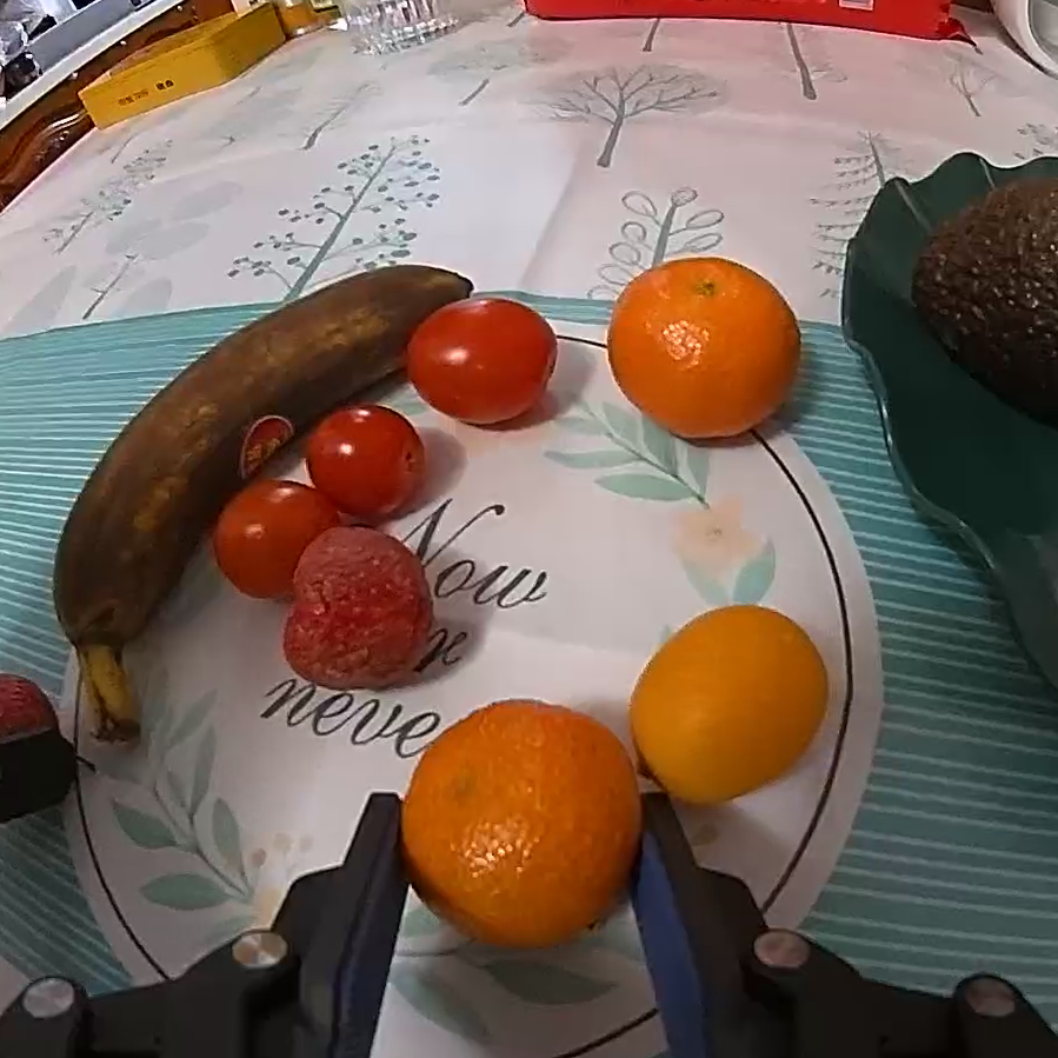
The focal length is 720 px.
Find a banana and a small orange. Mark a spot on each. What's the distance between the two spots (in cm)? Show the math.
Banana: at (151, 503), depth ≈ 15.9 cm
Small orange: at (524, 794), depth ≈ 10.0 cm
Offset across the image ≈ 10.6 cm
Depth offset = 15.9 - 10.0 = 5.9 cm
Distance = √(offset across the image² + depth offset²) = √(10.6² + 5.9²) = 12.1 cm
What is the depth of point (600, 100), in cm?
26.7
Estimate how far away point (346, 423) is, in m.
0.160
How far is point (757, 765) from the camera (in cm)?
11.0
